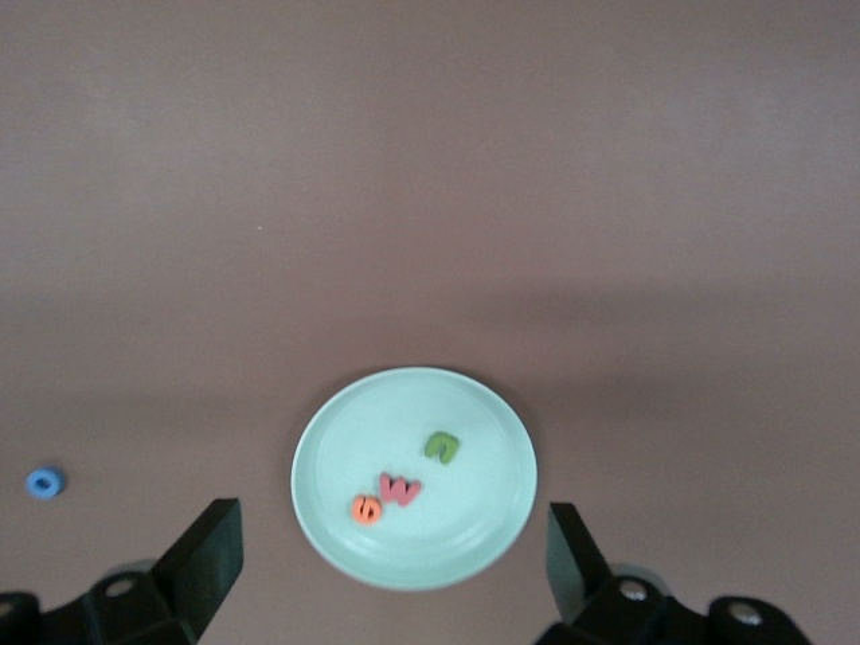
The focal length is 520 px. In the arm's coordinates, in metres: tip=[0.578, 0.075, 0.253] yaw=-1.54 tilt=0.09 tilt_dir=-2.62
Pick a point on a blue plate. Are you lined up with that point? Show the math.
Blue plate: pixel (371, 430)
Where the gripper would land: (402, 336)
Offset right in the picture: about -0.026 m
Offset up in the picture: about -0.078 m
Picture right, in the arm's axes = (cos(yaw), sin(yaw)) = (cos(-1.54), sin(-1.54)) = (0.031, -1.000)
Picture up, in the arm's axes = (-sin(yaw), cos(yaw)) = (1.000, 0.031)
Move = offset right * picture right + offset up * picture up = -0.026 * (0.031, -1.000) + (-0.078) * (1.000, 0.031) = (-0.079, 0.024) m
New position = tip + move = (0.578, 0.075) + (-0.079, 0.024) = (0.499, 0.099) m
Length of the move = sqrt((-0.079)^2 + 0.024^2) = 0.083 m
Lined up (within 0.02 m)? 0.083 >= 0.02, so no
